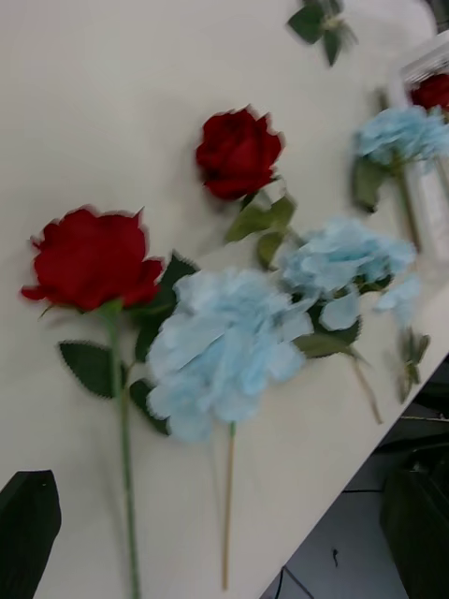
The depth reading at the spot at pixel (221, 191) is 33.4 cm.
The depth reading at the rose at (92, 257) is 22.2 cm.
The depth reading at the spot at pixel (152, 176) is 32.1 cm.
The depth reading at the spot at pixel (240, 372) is 24.3 cm.
